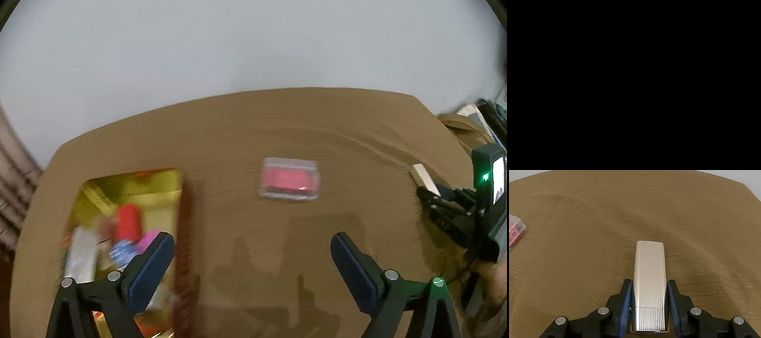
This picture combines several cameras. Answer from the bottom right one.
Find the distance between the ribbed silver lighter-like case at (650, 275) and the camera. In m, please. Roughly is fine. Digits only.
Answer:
0.11
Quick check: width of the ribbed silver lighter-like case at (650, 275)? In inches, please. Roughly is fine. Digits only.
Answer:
1
